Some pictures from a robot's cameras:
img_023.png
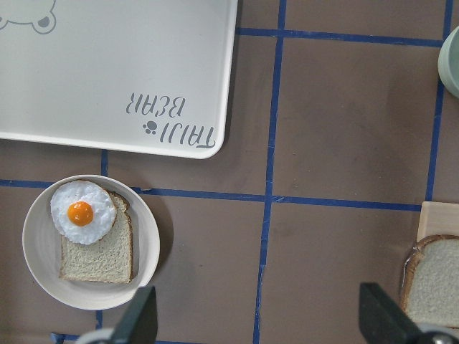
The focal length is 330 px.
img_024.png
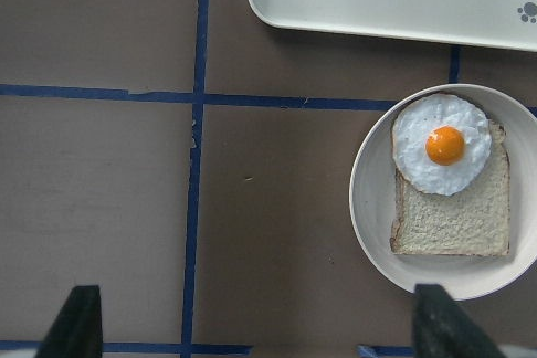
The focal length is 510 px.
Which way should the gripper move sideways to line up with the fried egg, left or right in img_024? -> right
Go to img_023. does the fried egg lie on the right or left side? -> left
